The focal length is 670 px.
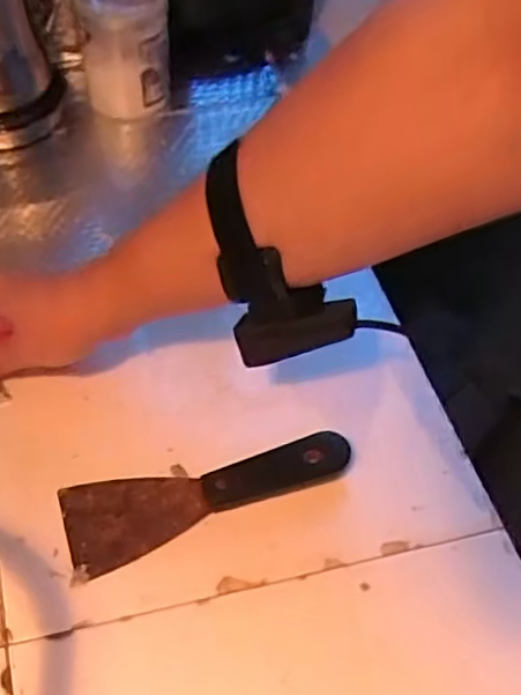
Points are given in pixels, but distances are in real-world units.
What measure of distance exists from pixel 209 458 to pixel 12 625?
0.573ft

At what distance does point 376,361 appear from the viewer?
0.535 metres

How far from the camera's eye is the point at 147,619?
387 mm

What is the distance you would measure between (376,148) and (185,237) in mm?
106

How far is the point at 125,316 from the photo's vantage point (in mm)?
416

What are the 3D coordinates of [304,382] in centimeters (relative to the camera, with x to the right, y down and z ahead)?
(3.1, 3.1, 52.2)

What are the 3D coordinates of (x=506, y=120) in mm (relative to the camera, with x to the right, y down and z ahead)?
(92, -81, 295)

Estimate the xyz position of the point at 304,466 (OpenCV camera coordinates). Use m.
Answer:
(0.029, 0.083, 0.451)

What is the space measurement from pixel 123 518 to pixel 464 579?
0.736ft

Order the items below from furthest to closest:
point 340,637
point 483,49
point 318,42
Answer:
1. point 318,42
2. point 340,637
3. point 483,49

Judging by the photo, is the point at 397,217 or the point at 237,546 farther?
the point at 237,546

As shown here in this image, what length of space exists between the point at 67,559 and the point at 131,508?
0.053 m

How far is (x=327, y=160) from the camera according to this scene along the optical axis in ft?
1.101

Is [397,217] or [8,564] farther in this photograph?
[8,564]

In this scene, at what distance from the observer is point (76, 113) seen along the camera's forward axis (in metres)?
0.708

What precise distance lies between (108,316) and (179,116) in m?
0.371

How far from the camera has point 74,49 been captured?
76.3 centimetres

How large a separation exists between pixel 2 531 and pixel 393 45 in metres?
0.344

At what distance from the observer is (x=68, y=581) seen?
396 mm

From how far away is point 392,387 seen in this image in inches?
20.52

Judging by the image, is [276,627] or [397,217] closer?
[397,217]

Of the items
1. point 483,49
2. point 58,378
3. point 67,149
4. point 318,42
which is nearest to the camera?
point 483,49

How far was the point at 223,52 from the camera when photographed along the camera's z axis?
0.831 metres
